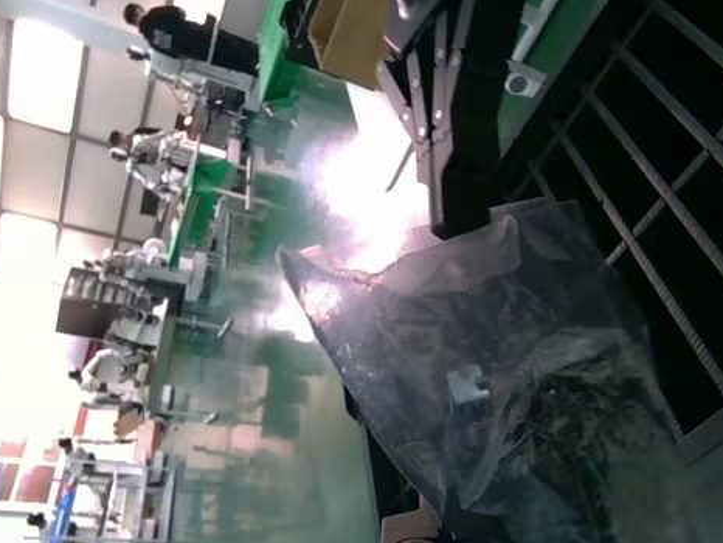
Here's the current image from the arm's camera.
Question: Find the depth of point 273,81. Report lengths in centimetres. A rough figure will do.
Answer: Point 273,81 sits about 284 centimetres away.

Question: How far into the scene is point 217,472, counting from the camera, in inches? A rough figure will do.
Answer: Somewhere near 210 inches.

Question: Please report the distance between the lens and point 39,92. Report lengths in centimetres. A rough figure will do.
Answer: I'd say 749 centimetres.

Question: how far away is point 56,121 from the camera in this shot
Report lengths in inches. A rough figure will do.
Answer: 304 inches or so.

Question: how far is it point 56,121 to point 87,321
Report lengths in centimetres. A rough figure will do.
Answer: Looks like 254 centimetres.

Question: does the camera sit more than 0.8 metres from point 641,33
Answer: No.

